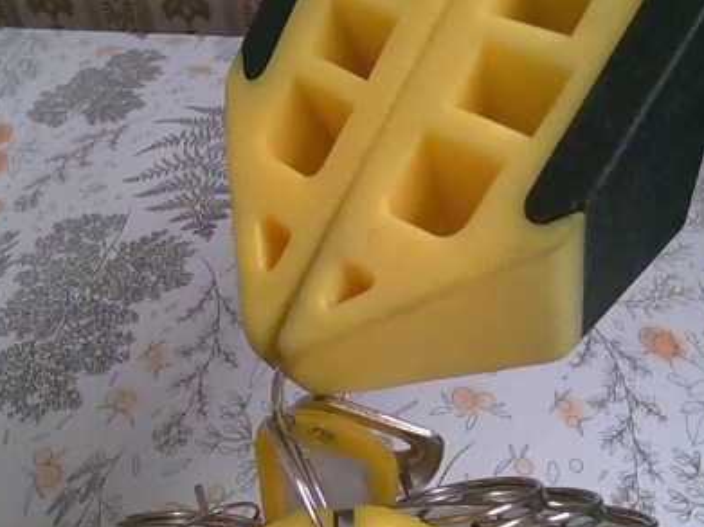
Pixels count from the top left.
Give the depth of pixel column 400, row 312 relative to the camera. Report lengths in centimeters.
Its depth is about 7.7 cm.
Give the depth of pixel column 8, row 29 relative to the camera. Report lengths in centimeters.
Its depth is about 64.4 cm.
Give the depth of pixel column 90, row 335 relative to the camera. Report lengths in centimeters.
Its depth is about 36.3 cm.
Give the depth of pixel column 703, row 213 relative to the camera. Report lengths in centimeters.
Its depth is about 42.9 cm.
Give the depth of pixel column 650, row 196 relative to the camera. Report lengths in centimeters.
Its depth is about 8.5 cm.
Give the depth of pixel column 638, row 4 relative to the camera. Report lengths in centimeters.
Its depth is about 6.9 cm.
